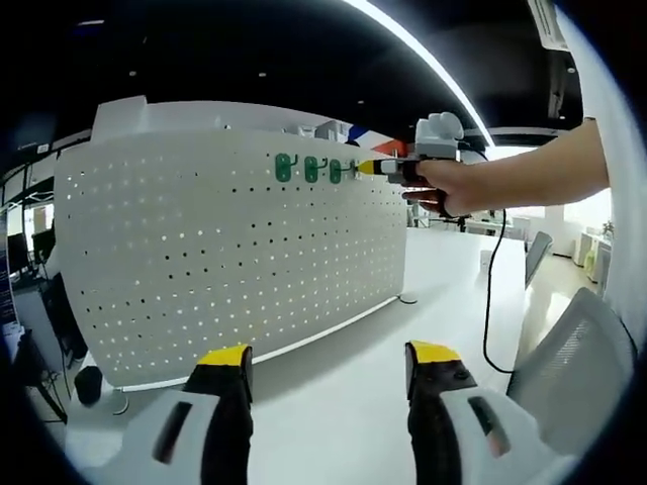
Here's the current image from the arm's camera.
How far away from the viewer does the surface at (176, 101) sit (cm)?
176 cm
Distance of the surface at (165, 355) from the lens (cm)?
22 cm
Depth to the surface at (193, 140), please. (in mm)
216 mm
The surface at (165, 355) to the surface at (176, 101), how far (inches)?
121 in
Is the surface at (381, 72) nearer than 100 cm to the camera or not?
no
